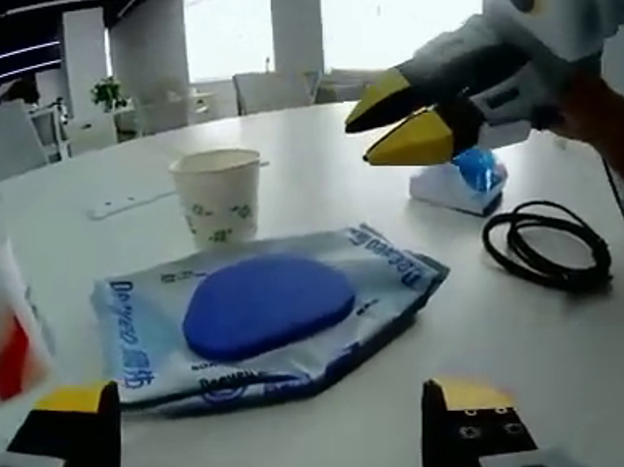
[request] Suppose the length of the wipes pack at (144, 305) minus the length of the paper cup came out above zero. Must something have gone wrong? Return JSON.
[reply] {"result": "no"}
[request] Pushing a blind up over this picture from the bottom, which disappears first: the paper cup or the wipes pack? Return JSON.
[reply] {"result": "the wipes pack"}
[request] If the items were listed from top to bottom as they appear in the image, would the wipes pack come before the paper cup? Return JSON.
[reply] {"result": "no"}
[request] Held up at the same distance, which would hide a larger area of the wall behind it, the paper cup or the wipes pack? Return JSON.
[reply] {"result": "the wipes pack"}
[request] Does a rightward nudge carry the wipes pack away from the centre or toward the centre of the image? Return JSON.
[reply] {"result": "toward the centre"}
